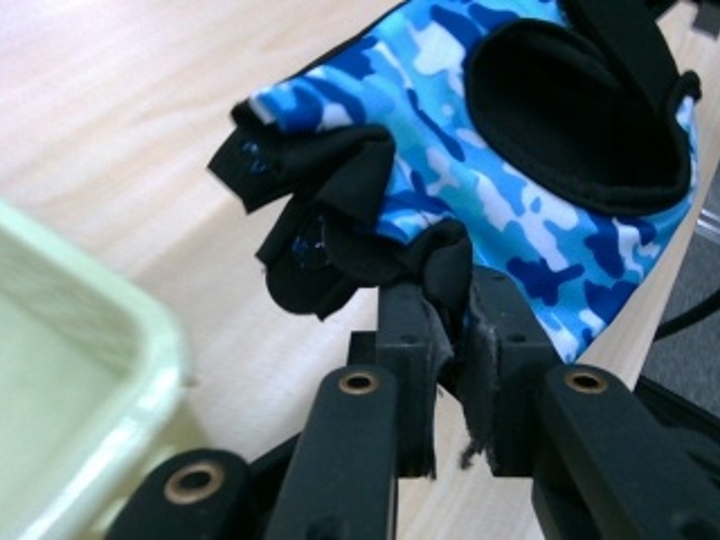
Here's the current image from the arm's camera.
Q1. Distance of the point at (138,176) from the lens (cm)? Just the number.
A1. 23.2

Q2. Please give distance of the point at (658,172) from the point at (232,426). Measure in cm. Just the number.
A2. 15.4

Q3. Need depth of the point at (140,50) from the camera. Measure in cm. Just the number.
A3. 28.2

